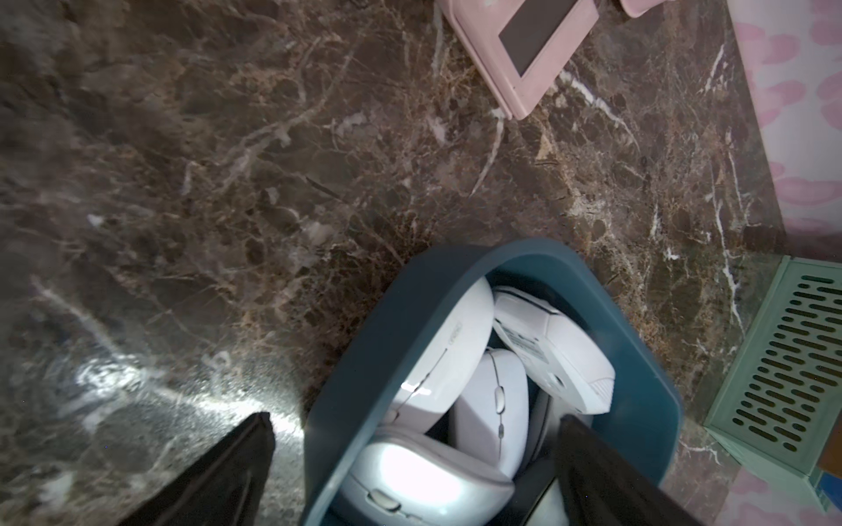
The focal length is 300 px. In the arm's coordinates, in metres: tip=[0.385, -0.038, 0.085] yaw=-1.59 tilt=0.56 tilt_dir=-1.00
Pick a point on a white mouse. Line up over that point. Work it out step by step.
White mouse: pixel (489, 415)
Where the gripper would land: (350, 342)
Offset right in the image ~ 0.062 m
Offset up in the image ~ -0.034 m
Image right, in the arm's axes = (cos(yaw), sin(yaw)) = (cos(-1.59), sin(-1.59)) = (-0.019, -1.000)
Image up, in the arm's axes = (-sin(yaw), cos(yaw)) = (1.000, -0.019)
Move = offset right * image right + offset up * image up = 0.062 * (-0.019, -1.000) + (-0.034) * (1.000, -0.019) = (-0.035, -0.061) m
Target = tip + move = (0.385, -0.038) + (-0.035, -0.061) = (0.350, -0.099) m
Distance to move = sqrt((-0.035)**2 + (-0.061)**2) = 0.070 m
Already lined up (within 0.02 m)? 0.070 >= 0.02, so no
